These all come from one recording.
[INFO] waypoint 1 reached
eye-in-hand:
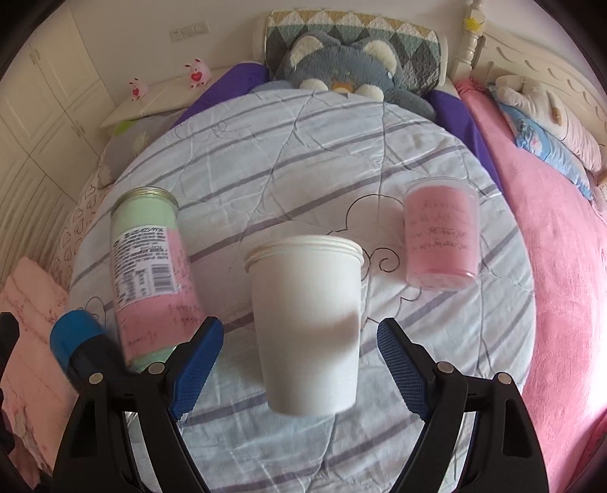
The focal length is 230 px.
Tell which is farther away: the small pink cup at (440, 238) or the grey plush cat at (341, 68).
the grey plush cat
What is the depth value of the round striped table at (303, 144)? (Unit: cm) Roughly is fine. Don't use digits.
twenty-four centimetres
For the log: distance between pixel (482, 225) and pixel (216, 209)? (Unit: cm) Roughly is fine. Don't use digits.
twenty-seven centimetres
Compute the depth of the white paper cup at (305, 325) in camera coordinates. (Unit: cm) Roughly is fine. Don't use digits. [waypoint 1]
eleven centimetres
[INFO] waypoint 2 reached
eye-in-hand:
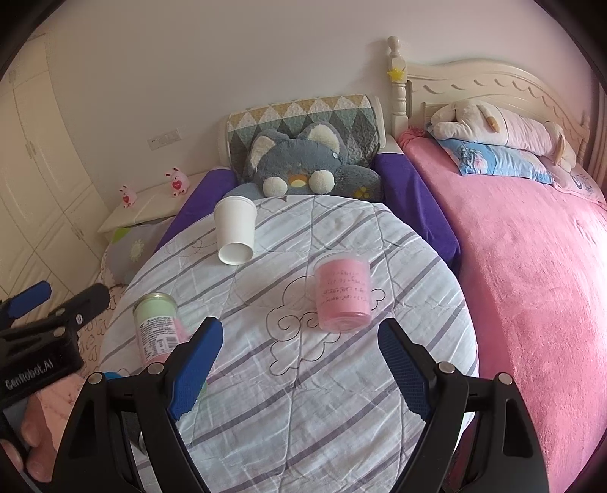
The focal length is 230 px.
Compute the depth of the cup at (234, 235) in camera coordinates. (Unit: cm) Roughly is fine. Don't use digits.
thirty-two centimetres
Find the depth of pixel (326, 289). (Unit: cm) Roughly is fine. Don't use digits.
twenty-three centimetres
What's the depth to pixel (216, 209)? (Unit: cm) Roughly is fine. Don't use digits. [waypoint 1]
twenty-one centimetres
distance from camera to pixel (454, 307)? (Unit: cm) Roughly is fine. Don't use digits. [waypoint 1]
sixteen centimetres
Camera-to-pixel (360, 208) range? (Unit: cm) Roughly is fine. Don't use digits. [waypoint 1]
twenty centimetres
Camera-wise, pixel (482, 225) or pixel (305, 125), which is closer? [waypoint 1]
pixel (482, 225)
